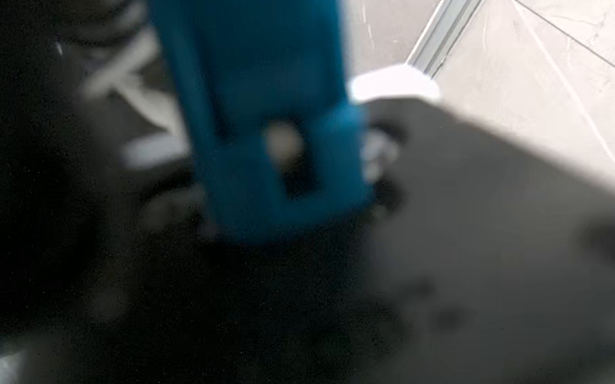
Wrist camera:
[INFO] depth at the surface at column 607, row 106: 50.3 centimeters
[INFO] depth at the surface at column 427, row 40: 71.1 centimeters
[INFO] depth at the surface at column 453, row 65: 70.8 centimeters
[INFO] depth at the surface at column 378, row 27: 67.6 centimeters
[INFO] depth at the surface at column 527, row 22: 61.4 centimeters
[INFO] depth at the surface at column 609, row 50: 51.5 centimeters
